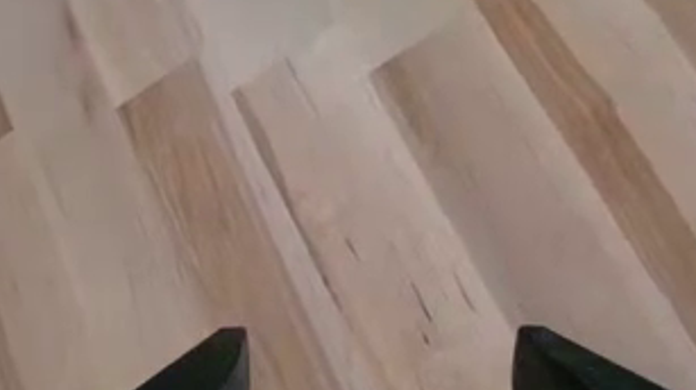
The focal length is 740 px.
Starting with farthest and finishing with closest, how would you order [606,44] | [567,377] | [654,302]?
[606,44] > [654,302] > [567,377]

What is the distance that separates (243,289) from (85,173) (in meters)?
0.08

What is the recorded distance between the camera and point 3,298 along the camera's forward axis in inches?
10.95

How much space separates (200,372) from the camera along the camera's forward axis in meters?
0.09

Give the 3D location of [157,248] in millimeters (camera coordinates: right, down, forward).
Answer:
(-70, 20, 265)

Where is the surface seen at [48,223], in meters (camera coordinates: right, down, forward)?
(-0.117, 0.011, 0.280)

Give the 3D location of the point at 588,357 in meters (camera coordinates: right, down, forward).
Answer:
(0.031, 0.021, 0.095)

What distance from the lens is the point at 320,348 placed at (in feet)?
0.79

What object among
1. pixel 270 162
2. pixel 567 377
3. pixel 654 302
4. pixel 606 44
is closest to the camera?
pixel 567 377

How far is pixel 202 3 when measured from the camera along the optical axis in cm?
28.3

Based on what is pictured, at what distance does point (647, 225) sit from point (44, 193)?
0.716ft

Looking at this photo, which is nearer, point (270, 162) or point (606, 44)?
point (606, 44)

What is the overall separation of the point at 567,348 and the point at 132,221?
0.673ft

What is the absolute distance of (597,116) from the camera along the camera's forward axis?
234 mm

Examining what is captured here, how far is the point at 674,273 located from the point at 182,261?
0.16 metres

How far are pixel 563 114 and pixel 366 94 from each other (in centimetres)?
6.6

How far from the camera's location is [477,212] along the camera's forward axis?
23.7cm

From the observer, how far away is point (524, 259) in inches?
9.05

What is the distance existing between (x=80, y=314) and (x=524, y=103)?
0.17 metres

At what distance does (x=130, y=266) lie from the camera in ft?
0.87

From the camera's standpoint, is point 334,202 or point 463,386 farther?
point 334,202

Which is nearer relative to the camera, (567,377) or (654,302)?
(567,377)

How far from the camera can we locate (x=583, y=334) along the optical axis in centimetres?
22.0
